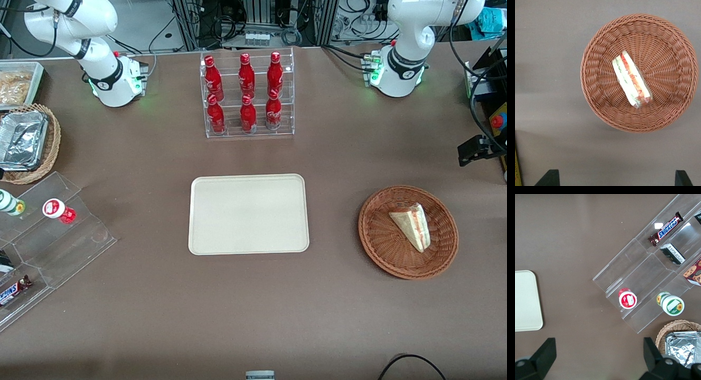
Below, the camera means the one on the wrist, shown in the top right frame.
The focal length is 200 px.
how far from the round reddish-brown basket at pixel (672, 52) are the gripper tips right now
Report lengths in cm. about 41.9 centimetres
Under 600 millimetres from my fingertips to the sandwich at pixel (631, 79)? yes
